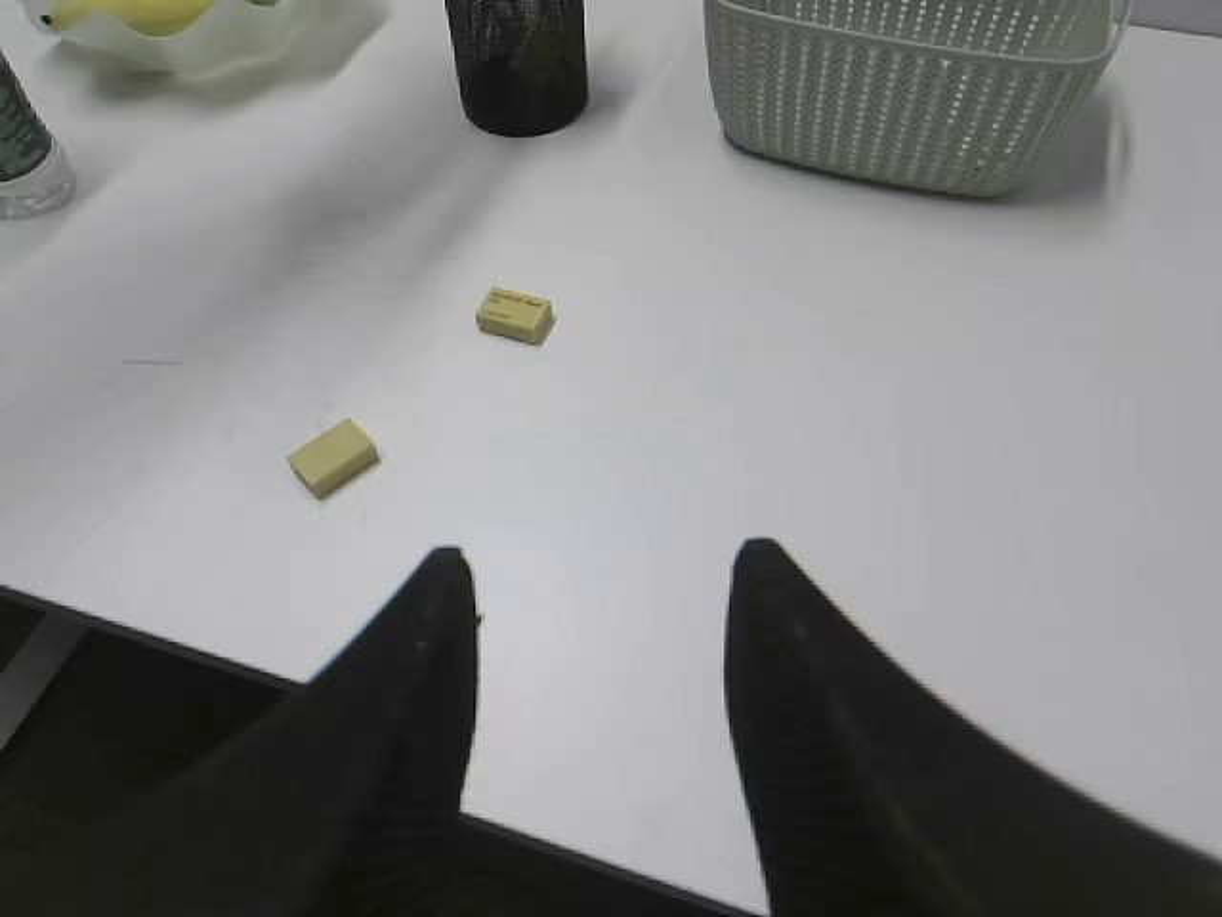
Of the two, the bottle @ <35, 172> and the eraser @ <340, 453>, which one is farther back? The bottle is more distant.
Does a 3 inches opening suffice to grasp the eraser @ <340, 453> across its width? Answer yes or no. yes
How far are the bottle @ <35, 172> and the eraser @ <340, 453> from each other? ~9.8 inches
